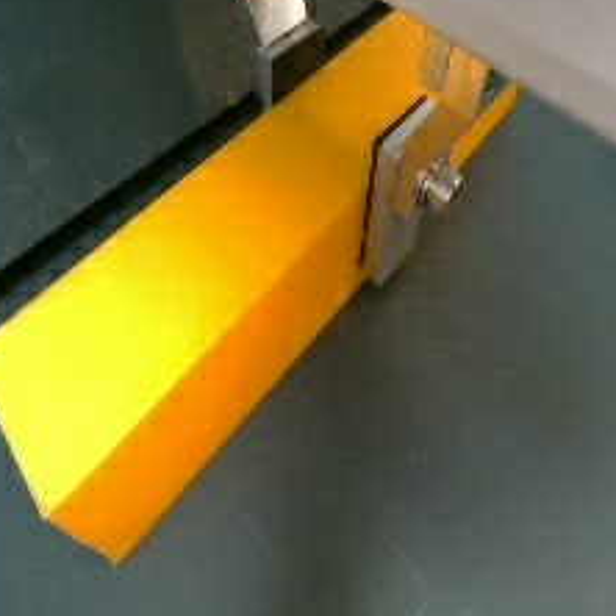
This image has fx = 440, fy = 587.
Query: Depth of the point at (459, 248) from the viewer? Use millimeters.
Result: 154
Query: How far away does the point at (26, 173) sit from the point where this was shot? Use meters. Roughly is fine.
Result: 0.14
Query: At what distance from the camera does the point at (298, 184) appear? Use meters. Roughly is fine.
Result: 0.11
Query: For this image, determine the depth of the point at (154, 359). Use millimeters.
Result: 91
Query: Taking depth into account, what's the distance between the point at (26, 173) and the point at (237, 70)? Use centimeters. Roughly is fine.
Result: 8
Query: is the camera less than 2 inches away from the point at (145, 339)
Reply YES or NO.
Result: NO
